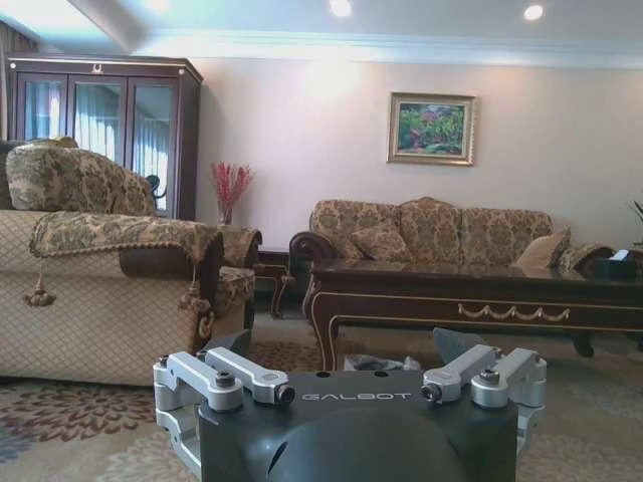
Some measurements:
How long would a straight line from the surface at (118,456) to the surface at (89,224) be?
73.8 centimetres.
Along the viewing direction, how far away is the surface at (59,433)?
118.5 centimetres.
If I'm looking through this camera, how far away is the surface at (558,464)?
115.1 centimetres.
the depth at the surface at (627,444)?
129.2 centimetres.
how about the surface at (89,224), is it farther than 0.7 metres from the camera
Yes.
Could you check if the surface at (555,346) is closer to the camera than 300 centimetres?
Yes.
